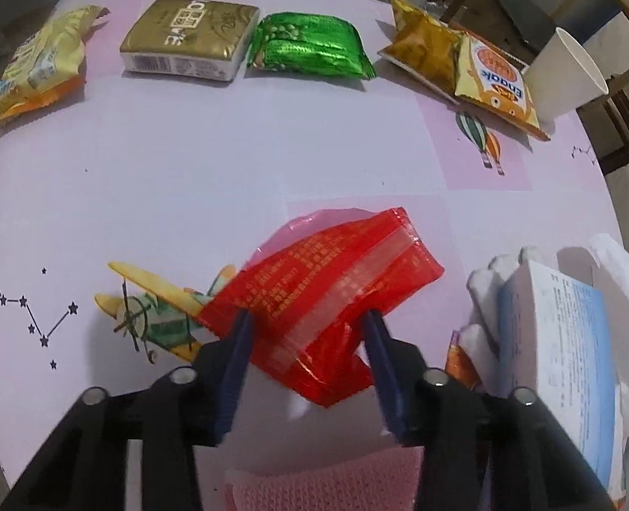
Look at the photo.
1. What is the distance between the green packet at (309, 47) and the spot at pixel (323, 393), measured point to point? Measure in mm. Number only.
180
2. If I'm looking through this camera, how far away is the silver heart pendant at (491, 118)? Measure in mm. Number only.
not found
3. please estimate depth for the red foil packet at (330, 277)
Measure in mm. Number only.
117
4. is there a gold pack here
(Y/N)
Y
